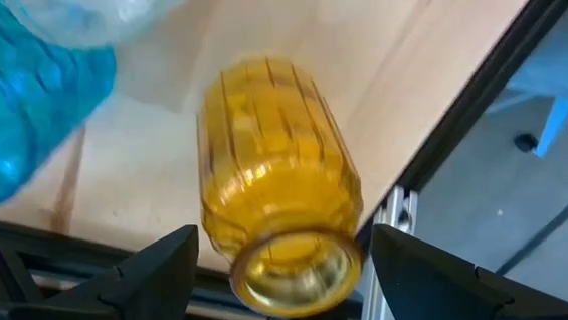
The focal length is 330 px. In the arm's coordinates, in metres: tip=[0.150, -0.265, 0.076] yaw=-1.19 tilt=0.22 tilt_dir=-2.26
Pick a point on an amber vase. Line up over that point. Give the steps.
Amber vase: pixel (277, 226)
Spot straight below the gripper: (289, 240)
Error right in the image ~ -0.006 m
Error up in the image ~ 0.017 m
Image right, in the arm's axes = (cos(yaw), sin(yaw)) = (cos(-1.19), sin(-1.19)) = (0.372, -0.928)
Image up, in the arm's axes = (-sin(yaw), cos(yaw)) = (0.928, 0.372)
Move = error right * image right + error up * image up = -0.006 * (0.372, -0.928) + 0.017 * (0.928, 0.372) = (0.014, 0.012) m
Target = tip + move = (0.150, -0.265) + (0.014, 0.012) = (0.164, -0.253) m
Length of the move = sqrt(0.014**2 + 0.012**2) = 0.018 m
Lined up before the move (within 0.02 m)? 0.018 < 0.02, so yes
